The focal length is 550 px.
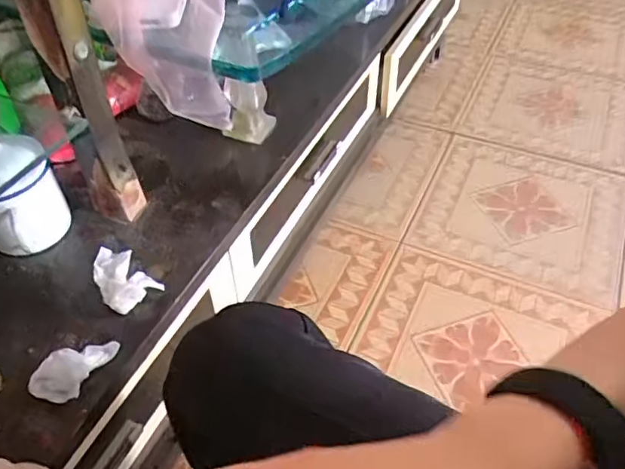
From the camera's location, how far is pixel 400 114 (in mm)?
1482

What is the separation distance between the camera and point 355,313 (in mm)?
1026

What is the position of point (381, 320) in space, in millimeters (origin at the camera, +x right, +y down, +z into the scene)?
(126, 159, 1014)

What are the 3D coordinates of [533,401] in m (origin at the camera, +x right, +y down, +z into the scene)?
(0.095, 0.072, 0.239)

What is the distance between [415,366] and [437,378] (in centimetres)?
4.2

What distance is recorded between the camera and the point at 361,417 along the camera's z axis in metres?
0.460

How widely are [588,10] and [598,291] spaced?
144.9 cm

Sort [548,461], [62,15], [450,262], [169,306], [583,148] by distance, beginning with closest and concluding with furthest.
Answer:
[548,461]
[62,15]
[169,306]
[450,262]
[583,148]

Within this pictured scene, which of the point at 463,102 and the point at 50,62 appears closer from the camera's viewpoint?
the point at 50,62

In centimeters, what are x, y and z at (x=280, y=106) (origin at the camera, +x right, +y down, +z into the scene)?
(-5.3, -20.6, 88.7)

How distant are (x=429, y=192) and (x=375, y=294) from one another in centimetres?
34.2

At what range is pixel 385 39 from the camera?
1.231 metres

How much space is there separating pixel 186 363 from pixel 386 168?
0.971 meters

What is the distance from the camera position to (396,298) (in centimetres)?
104.6

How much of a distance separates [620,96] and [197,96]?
138.5cm

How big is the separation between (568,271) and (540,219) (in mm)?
151

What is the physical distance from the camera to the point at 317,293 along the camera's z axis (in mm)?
1060

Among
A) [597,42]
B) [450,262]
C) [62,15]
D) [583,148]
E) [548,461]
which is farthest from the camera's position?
[597,42]

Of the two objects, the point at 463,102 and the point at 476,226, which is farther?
the point at 463,102

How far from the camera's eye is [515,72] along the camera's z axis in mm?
1660

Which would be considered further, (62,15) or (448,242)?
(448,242)

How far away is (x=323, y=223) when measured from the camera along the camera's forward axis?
1206 millimetres

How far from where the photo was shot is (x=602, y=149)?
1.405m
